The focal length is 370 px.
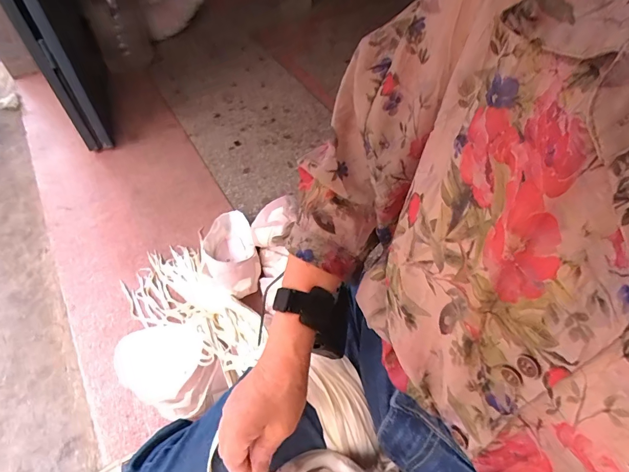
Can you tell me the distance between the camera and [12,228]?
117.6 cm

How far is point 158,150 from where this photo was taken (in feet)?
4.615

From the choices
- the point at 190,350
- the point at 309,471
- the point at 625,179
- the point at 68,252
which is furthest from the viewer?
the point at 68,252

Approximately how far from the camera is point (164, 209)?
1209mm

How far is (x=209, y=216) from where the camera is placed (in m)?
1.178

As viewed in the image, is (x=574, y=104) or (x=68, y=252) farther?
(x=68, y=252)

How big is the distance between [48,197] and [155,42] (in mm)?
1022

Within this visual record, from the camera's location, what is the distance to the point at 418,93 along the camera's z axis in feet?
0.838

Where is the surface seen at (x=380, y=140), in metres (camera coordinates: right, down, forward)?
(0.050, -0.073, 0.286)

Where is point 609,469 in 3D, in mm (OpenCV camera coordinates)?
(129, 102, 163)

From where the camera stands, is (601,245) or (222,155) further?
(222,155)

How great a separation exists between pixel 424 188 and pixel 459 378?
11.1 cm

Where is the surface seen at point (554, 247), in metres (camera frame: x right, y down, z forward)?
(0.108, 0.005, 0.169)

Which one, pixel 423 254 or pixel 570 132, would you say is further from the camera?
pixel 423 254

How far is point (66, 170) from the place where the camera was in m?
1.307

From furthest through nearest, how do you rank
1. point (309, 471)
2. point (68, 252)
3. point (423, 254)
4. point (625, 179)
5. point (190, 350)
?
point (68, 252), point (190, 350), point (309, 471), point (423, 254), point (625, 179)

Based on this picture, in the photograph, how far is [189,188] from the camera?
1.269 meters

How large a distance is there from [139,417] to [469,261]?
2.766 ft

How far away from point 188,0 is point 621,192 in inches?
90.89

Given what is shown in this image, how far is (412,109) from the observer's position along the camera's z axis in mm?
263

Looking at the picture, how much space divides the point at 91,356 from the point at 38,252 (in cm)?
43.4

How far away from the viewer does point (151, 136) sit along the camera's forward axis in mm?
1432

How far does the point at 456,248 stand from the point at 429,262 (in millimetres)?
20
